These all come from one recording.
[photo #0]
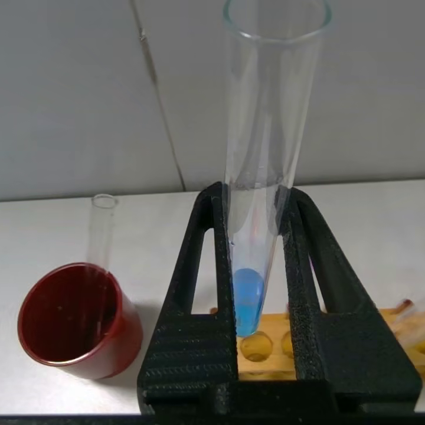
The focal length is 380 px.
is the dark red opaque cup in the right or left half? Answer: Left.
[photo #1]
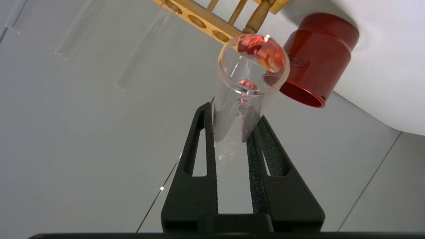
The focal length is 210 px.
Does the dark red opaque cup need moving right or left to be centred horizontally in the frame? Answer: Left.
